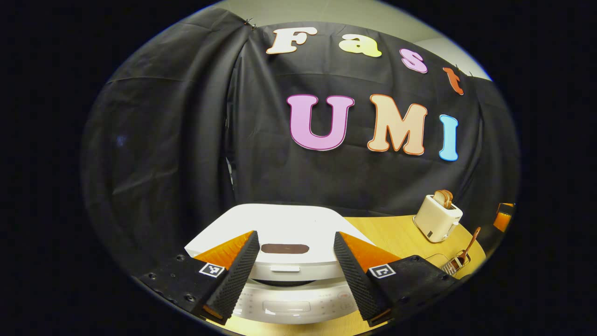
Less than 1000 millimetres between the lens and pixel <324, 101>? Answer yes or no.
Yes
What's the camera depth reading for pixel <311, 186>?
712 millimetres
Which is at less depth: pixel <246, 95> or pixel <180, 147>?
Pixel <180, 147>
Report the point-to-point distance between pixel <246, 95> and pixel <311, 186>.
593 millimetres
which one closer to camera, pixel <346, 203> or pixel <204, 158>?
Pixel <204, 158>
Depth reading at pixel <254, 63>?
573 millimetres
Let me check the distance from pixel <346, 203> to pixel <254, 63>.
969 millimetres
